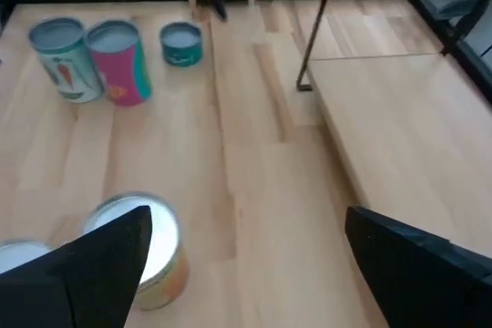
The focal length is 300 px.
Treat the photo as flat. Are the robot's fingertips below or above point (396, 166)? below
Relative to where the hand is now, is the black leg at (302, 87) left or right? right
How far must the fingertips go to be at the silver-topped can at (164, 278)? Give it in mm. 117 millimetres
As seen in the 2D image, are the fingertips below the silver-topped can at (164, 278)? no
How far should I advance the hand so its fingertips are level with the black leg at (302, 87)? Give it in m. 0.339 metres
